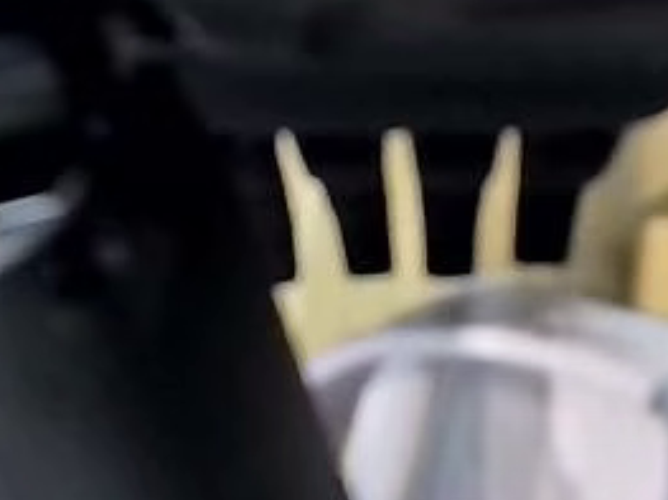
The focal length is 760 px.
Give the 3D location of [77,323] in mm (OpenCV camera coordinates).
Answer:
(-17, 5, 56)

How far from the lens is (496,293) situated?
0.466ft

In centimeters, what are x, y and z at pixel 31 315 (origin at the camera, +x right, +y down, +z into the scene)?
(-2.0, 0.4, 5.5)

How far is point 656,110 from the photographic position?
0.222 ft

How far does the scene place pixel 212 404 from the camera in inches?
2.46

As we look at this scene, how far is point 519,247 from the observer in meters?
0.128

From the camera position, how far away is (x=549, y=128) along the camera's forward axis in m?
0.072

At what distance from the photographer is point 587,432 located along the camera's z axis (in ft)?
0.415

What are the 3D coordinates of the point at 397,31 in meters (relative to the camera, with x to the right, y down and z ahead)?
(0.005, -0.016, 0.057)

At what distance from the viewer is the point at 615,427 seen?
121mm

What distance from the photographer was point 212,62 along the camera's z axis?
6.3 centimetres

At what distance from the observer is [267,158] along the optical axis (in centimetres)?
12.8
